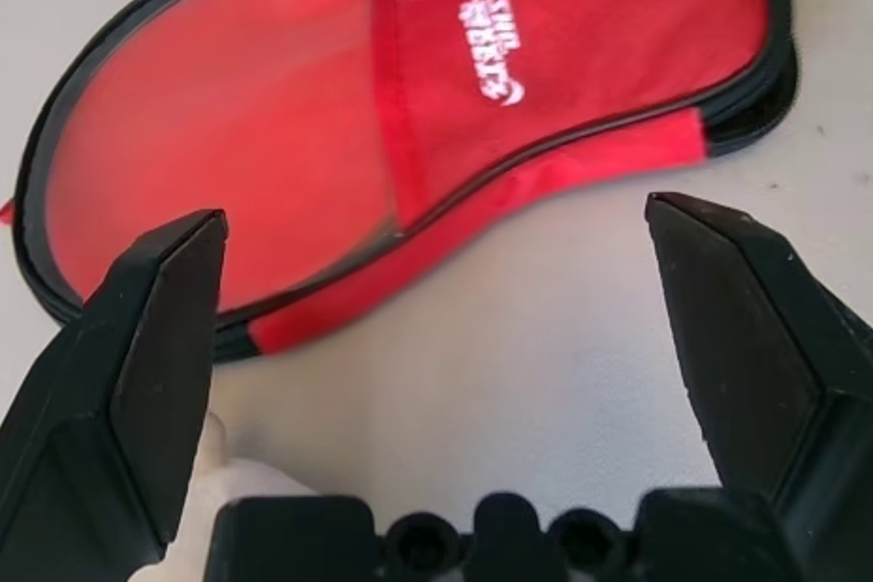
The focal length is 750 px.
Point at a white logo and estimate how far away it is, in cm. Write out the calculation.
Pixel: (490, 25)
Opposite edges: (473, 56), (520, 45)
Span in pixels = √((520 - 473)² + (56 - 45)²) = 48 px
Real span ≈ 1.5 cm
Distance from the camera = focal length · real span / span in pixels = 750 · 1.5 / 48 = 23.4 cm
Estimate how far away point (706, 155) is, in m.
0.21
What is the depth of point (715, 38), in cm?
21.2
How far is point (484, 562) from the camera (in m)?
0.06
